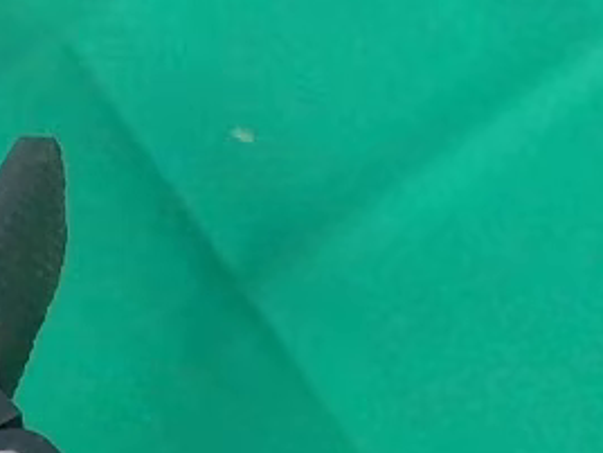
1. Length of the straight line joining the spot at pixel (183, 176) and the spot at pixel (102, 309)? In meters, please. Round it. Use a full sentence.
The Euclidean distance from the spot at pixel (183, 176) to the spot at pixel (102, 309) measures 0.10m.
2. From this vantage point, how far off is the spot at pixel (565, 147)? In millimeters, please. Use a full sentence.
The spot at pixel (565, 147) appears at a camera distance of 570mm.
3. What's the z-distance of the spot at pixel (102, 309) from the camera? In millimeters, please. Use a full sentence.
Relative to the camera, the spot at pixel (102, 309) sits at a depth of 613mm.
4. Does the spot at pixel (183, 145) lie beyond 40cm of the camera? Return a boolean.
True
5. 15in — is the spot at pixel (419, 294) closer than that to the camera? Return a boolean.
False
